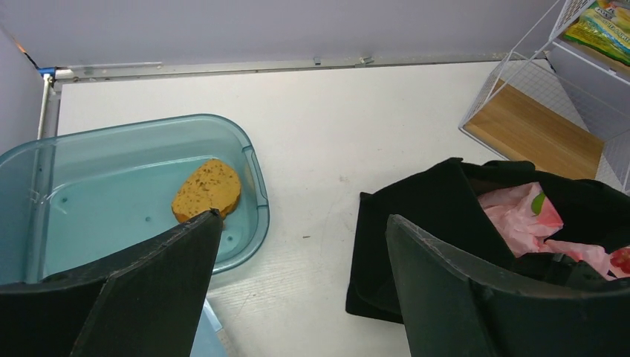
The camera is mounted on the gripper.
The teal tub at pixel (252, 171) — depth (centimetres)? 49.1
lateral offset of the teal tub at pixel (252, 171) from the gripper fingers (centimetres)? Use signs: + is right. -8.9
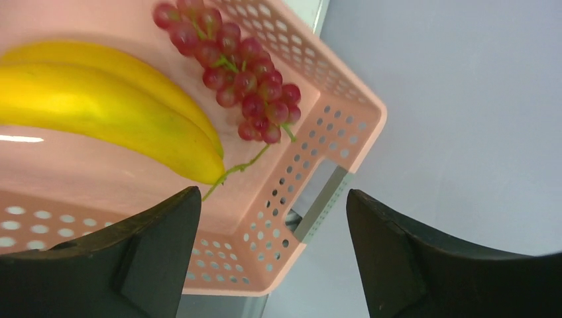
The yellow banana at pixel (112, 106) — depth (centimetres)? 15.1
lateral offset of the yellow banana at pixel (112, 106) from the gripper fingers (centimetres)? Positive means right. -8.5
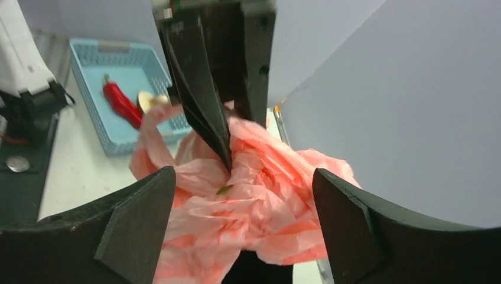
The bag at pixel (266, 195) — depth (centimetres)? 13.9
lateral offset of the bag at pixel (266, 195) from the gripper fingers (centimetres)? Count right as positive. +1.3
